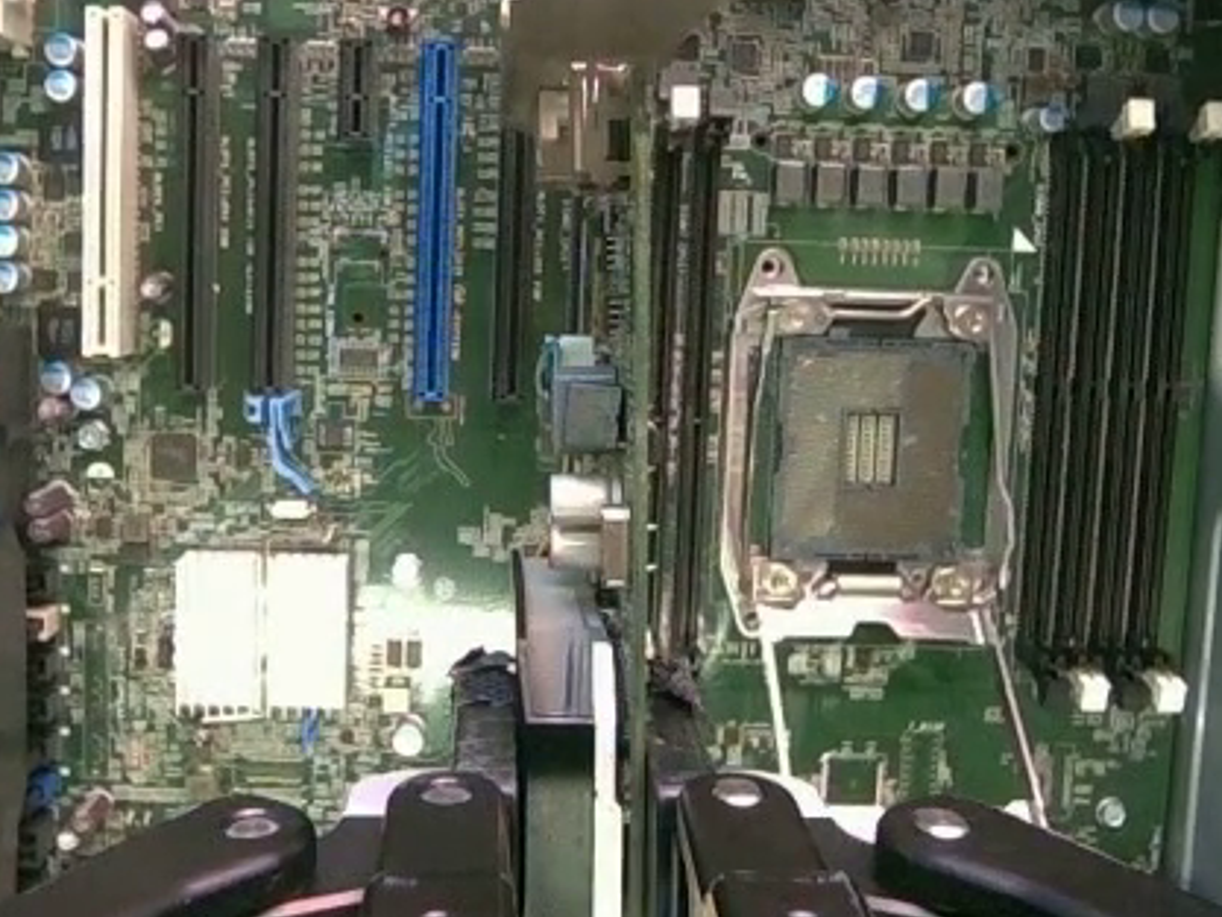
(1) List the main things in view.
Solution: A green motherboard, a CPU socket with a metal frame, memory slots, expansion slots, a pale heatsink, capacitors, and black gripper fingers.
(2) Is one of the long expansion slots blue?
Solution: Yes, one of the long slots on the left half of the board is blue.
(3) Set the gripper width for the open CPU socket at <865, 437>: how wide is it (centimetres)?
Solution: 7.5 centimetres or so.
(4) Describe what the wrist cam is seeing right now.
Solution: The camera looks down on a green motherboard with an exposed CPU socket on the right and expansion slots on the left. Black gripper fingers reach in from the bottom, around an upright part with a thin green edge running up the middle of the view. Bright light reflects off a pale metal heatsink at lower left.
